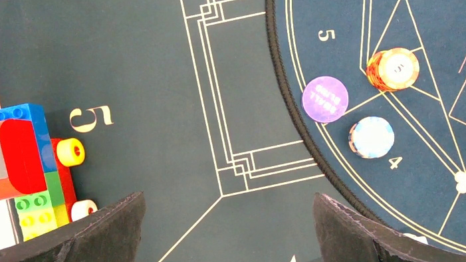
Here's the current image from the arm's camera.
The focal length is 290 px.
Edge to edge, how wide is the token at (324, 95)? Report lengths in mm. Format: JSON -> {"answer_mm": 47}
